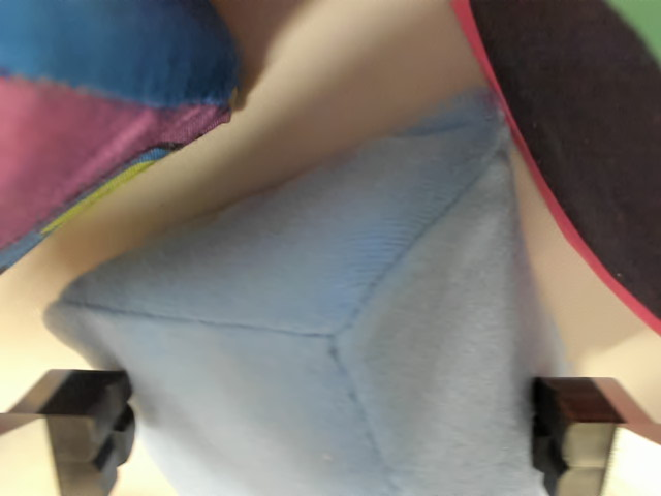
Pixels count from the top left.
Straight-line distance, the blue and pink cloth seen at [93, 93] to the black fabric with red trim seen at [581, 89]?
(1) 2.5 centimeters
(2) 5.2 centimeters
(2) 5.2 centimeters
